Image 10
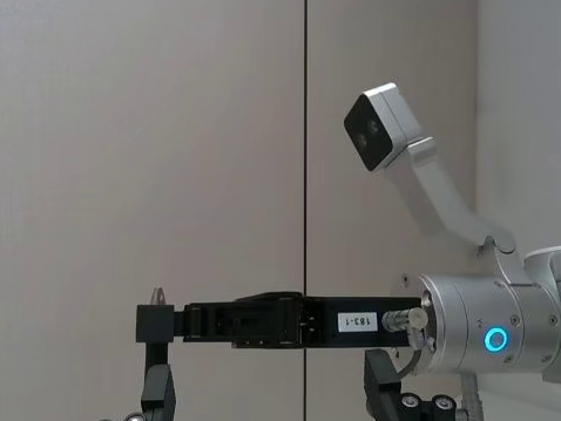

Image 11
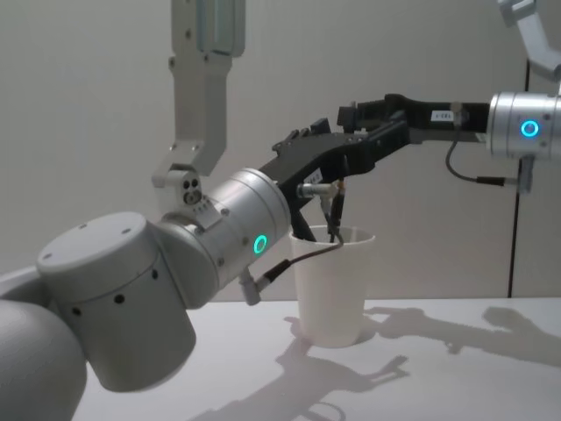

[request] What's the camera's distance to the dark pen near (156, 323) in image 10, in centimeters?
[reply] 19.4
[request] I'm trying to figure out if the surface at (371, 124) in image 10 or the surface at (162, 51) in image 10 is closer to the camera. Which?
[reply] surface at (371, 124) in image 10
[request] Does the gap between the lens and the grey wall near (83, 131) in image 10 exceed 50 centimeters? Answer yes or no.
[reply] no
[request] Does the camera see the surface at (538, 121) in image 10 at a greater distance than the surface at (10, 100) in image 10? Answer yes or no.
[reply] yes
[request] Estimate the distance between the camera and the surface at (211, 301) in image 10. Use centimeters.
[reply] 37.2
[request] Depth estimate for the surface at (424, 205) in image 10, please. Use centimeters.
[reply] 28.0
